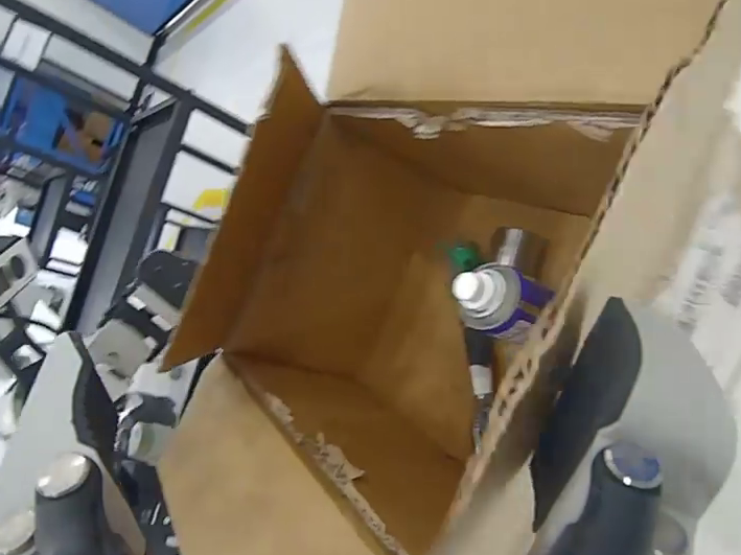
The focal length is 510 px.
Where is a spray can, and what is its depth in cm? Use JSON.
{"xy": [500, 303], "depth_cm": 29.6}
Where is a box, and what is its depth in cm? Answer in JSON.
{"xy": [541, 46], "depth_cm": 25.4}
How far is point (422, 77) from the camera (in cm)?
33.0
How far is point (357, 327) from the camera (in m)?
0.505
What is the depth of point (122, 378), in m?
0.368
